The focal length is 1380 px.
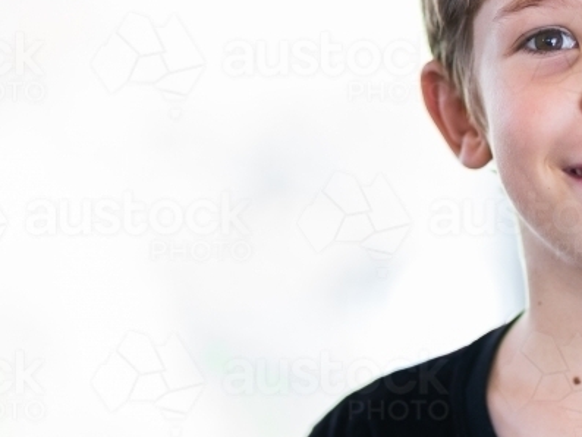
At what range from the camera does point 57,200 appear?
3457mm

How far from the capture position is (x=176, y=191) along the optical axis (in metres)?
3.45

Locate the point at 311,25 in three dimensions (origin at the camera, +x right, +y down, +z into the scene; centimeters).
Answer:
(5, -48, 342)

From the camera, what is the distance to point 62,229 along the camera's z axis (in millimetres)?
3454

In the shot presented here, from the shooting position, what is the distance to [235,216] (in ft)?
11.4

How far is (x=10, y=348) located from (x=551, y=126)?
2599mm

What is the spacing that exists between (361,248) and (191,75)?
1.98 ft

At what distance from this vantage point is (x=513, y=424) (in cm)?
115

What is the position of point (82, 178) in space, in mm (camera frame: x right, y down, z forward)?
(-502, -100, 3450)

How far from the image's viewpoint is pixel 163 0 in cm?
341

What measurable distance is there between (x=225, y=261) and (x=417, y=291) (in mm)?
487

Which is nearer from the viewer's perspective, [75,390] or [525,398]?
[525,398]

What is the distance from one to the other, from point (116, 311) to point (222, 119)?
536 mm

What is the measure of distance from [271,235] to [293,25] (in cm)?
52

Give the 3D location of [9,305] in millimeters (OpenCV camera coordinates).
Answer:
(-682, 210, 3511)

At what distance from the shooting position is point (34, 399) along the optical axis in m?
3.43

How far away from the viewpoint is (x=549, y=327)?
116cm

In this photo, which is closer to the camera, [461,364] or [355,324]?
[461,364]

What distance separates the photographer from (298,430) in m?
3.55

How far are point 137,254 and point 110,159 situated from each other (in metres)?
0.24

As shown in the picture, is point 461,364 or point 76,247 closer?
point 461,364
